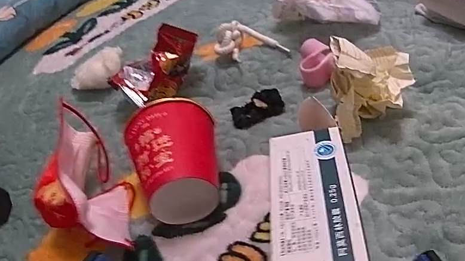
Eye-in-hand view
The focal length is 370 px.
Suppose the image is cut in two down the middle and only the left piece is saved. Is the pink clip at (313,60) in the saved piece?

No.

A robot reported the cup at (175,156) as the more distant object compared with the pink clip at (313,60). Was that report accurate?

No.

Switching sharp focus from the cup at (175,156) to the pink clip at (313,60), should the focus distance move farther or nearer?

Farther.

Suppose the image is rotated 180 degrees. Which of the pink clip at (313,60) or the cup at (175,156) would end up nearer the top edge?

The cup.

Nudge the pink clip at (313,60) a little leftward in the picture: are the cup at (175,156) and the pink clip at (313,60) then further apart or closer together?

Closer together.

